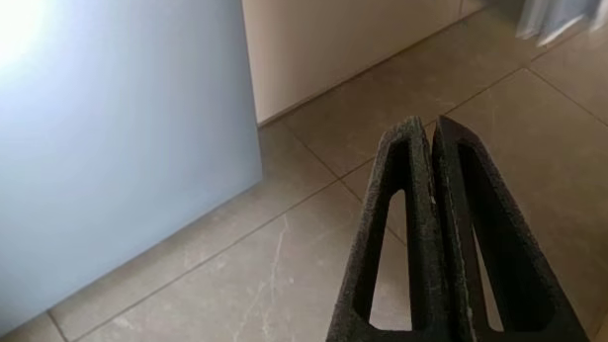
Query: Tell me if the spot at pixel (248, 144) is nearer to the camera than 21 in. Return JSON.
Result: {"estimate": false}
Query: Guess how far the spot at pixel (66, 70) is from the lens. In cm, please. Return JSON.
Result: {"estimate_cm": 91.4}
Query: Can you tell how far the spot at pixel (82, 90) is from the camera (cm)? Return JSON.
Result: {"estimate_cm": 94.9}
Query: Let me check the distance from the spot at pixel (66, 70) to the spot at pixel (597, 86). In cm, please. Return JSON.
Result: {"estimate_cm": 125.6}
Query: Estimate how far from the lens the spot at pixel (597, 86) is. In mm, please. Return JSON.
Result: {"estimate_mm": 1563}
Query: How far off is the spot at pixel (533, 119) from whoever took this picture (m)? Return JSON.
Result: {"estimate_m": 1.500}
